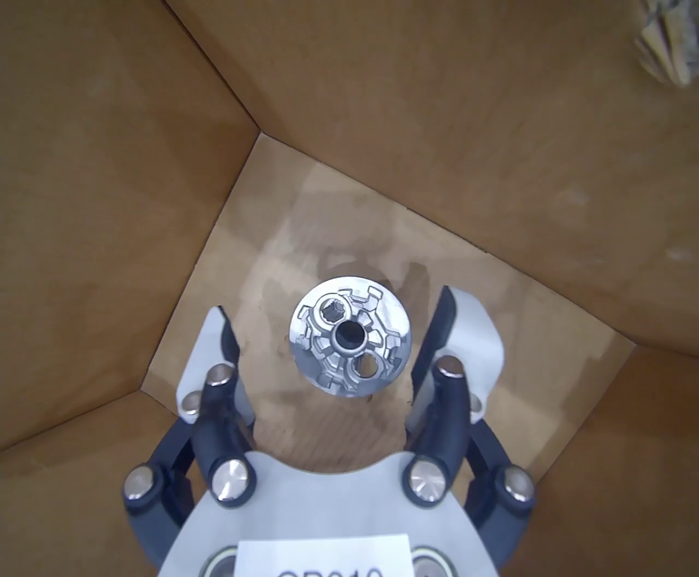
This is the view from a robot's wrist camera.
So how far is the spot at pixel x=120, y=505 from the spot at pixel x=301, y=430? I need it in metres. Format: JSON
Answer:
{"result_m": 0.11}
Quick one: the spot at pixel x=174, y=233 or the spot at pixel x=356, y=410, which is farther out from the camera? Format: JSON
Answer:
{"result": "spot at pixel x=356, y=410"}
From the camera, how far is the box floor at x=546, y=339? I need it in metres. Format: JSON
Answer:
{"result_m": 0.17}
